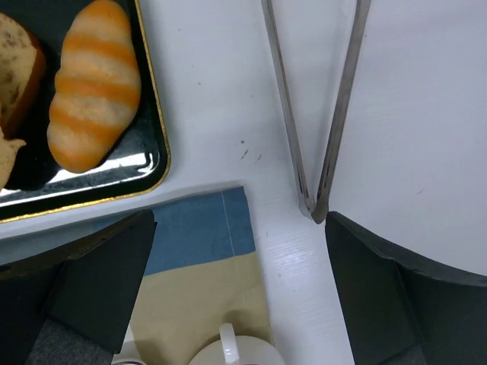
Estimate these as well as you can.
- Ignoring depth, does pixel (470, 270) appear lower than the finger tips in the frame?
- Yes.
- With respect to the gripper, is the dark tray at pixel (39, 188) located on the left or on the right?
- From what I can see, left.
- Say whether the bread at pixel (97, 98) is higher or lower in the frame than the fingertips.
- The bread at pixel (97, 98) is higher in the frame.
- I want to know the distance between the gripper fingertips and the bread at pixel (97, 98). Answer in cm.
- My estimate: 14.4cm.
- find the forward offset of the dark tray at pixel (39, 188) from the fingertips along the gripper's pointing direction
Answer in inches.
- It's 2.7in.
